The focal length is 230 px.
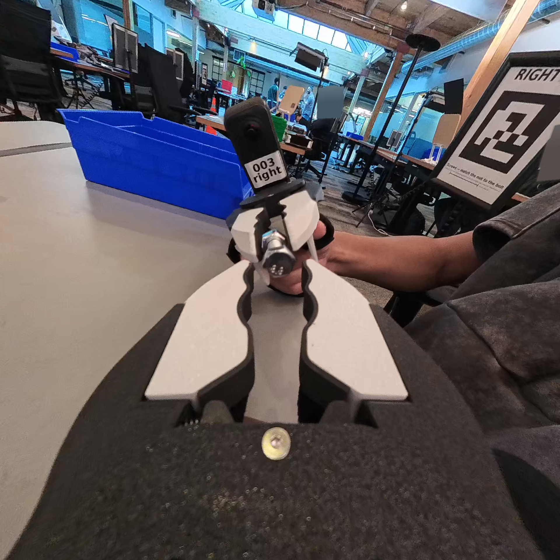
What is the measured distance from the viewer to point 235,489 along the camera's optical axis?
43 mm

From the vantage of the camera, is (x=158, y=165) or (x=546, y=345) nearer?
(x=546, y=345)

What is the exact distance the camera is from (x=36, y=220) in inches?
11.63

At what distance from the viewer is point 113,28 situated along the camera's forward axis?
82.91 inches

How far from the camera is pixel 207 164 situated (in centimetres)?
37.2

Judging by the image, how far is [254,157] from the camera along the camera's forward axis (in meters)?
0.243

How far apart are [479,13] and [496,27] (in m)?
0.982

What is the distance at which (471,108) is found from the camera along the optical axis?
3.176 meters

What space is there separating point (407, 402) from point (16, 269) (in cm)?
33.7

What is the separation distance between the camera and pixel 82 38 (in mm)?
4697

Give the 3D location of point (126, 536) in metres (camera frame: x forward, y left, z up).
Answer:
(0.038, 0.025, -0.041)

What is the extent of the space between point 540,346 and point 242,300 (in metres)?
0.264

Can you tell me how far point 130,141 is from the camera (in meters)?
0.363

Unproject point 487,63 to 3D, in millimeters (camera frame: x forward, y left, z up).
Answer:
(2931, -2585, 2698)

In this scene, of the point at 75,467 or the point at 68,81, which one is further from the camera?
the point at 68,81

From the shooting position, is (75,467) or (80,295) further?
(80,295)

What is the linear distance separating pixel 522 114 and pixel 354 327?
79.5cm
